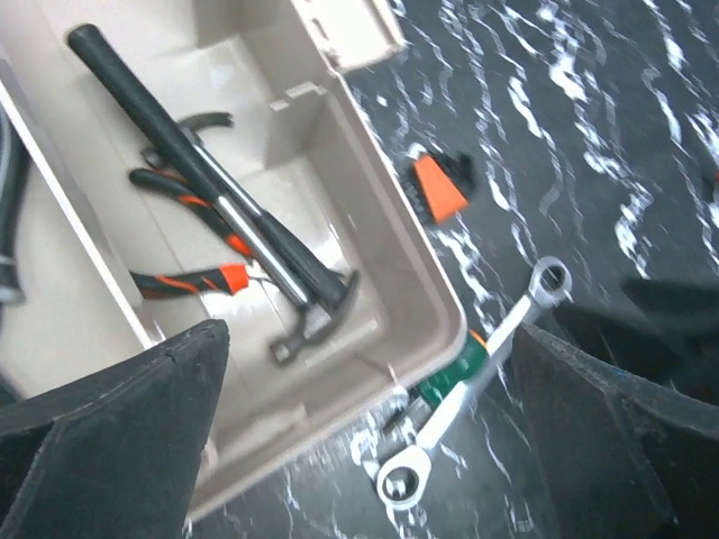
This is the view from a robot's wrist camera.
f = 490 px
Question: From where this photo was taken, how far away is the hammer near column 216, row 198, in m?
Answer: Approximately 0.320 m

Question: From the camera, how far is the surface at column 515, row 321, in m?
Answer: Approximately 0.385 m

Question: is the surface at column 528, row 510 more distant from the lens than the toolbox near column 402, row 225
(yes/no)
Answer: Yes

